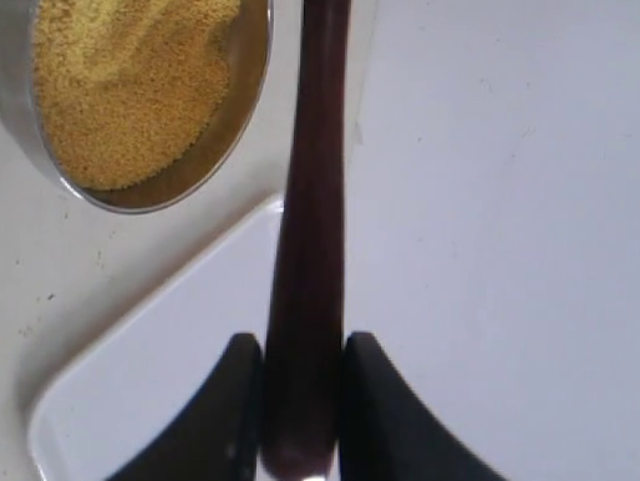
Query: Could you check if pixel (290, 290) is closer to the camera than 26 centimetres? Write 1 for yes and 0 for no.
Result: 1
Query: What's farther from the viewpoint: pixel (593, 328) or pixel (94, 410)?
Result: pixel (593, 328)
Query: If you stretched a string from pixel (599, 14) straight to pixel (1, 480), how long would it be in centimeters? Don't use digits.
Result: forty-nine centimetres
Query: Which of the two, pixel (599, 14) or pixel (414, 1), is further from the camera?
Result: pixel (414, 1)
